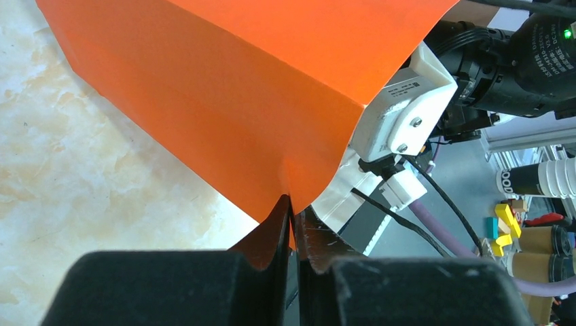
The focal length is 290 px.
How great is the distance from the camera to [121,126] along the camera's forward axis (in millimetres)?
277

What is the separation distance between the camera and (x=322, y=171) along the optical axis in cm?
11.0

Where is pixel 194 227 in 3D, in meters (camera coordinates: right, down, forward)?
(-0.103, 0.067, 0.307)

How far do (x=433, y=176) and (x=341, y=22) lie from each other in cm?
57.2

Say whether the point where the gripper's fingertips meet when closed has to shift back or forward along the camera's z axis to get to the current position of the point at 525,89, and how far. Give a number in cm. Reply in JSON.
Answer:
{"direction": "forward", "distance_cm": 3.7}

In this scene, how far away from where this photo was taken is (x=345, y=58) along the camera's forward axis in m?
0.092

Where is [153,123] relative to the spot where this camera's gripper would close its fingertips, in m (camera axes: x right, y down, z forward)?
(-0.094, -0.046, 0.048)

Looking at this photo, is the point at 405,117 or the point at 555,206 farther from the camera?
the point at 555,206

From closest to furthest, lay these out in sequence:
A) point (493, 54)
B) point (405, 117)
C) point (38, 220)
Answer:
point (405, 117) < point (493, 54) < point (38, 220)

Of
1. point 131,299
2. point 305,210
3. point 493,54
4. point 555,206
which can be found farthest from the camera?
point 555,206

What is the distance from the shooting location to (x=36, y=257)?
9.06 inches

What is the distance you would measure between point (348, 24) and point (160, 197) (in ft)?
0.843

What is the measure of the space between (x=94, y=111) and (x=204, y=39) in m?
0.211

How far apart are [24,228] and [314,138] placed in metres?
0.258

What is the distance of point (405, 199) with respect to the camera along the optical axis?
17.1 centimetres

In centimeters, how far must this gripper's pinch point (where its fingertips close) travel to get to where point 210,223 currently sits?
19.6

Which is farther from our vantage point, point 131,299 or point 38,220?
point 38,220

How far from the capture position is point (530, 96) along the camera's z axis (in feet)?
0.655

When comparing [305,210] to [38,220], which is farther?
[38,220]

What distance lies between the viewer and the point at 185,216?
0.303 m

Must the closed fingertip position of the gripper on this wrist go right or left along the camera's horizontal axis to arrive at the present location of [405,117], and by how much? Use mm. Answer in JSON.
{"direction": "right", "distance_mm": 56}

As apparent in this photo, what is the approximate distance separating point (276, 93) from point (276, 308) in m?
0.072

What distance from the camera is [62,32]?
0.221 meters

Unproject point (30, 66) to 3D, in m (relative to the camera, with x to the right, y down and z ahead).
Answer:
(-0.219, -0.080, 0.242)

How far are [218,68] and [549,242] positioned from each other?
926mm

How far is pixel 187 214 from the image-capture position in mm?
304

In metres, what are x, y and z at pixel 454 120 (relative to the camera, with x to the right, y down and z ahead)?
(0.235, -0.062, 0.424)
